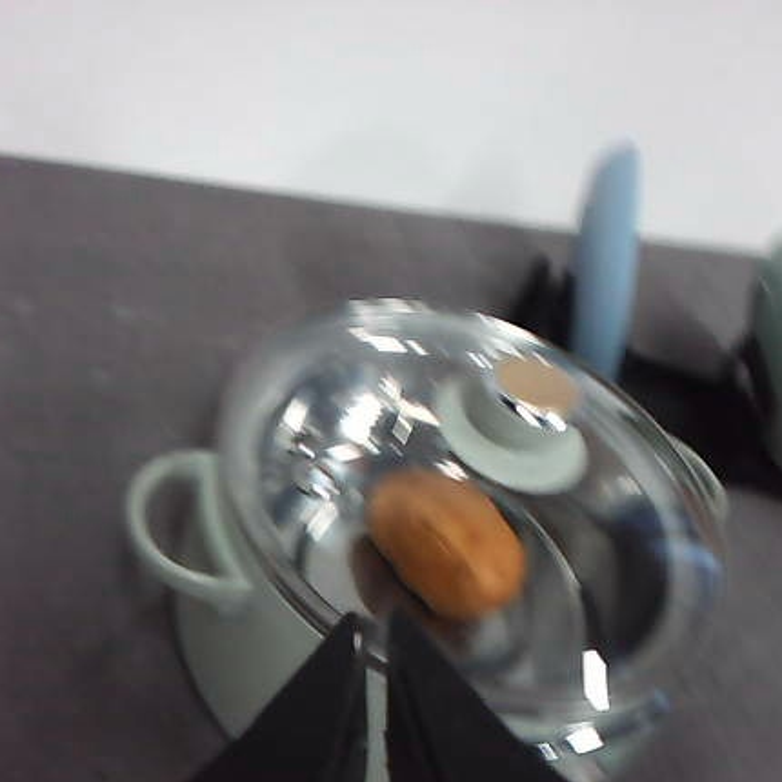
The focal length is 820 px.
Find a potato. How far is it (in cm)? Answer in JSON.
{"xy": [450, 546], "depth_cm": 40.4}
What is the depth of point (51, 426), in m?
0.511
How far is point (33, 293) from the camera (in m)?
0.593
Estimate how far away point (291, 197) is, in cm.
79.6
